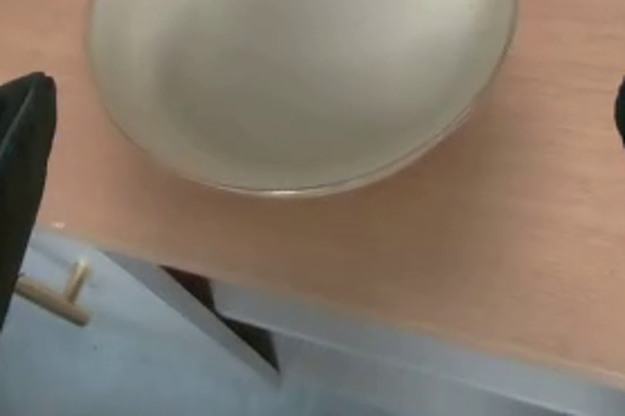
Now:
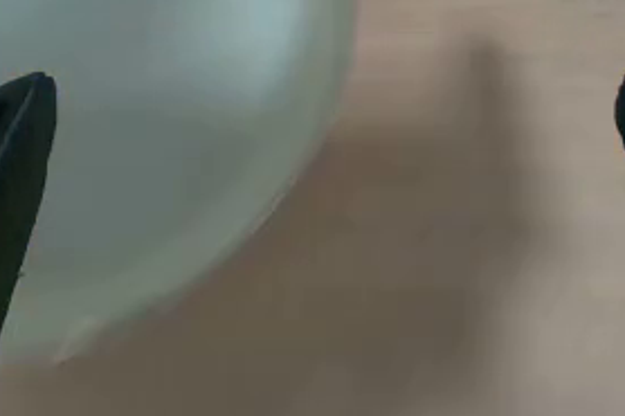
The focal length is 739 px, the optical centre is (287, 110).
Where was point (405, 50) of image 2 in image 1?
[552, 59]
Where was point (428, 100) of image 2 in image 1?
[564, 95]
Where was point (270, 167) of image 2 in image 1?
[442, 124]
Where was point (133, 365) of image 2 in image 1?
[332, 236]
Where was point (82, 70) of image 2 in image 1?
[318, 44]
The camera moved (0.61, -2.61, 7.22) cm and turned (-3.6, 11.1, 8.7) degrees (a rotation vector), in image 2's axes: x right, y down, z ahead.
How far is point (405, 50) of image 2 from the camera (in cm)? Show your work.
Same point in image 1: (552, 59)
Lens distortion: small
With the camera's turn undone = (552, 59) rotated by (3.6, -11.1, -8.7) degrees = (387, -12)
Parallax in y = -12 − 50 = -62 px
Pixels from centre = -12 − 110 = -122 px
Depth = (focal length × move down − pixels from centre × move ahead) ÷ parallax = (739 × (-2.61) − (-122) × 7.22) ÷ (-62) = (-1928.79 − (-880.84)) ÷ (-62) = -1047.95 ÷ (-62) = 16.9 cm
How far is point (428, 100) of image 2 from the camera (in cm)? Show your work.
Same point in image 1: (564, 95)
Lens distortion: small
With the camera's turn undone = (564, 95) rotated by (3.6, -11.1, -8.7) degrees = (403, 21)
Parallax in y = 21 − 100 = -79 px
Pixels from centre = 21 − 110 = -89 px
Depth = (focal length × move down − pixels from centre × move ahead) ÷ parallax = (739 × (-2.61) − (-89) × 7.22) ÷ (-79) = (-1928.79 − (-642.58)) ÷ (-79) = -1286.21 ÷ (-79) = 16.3 cm
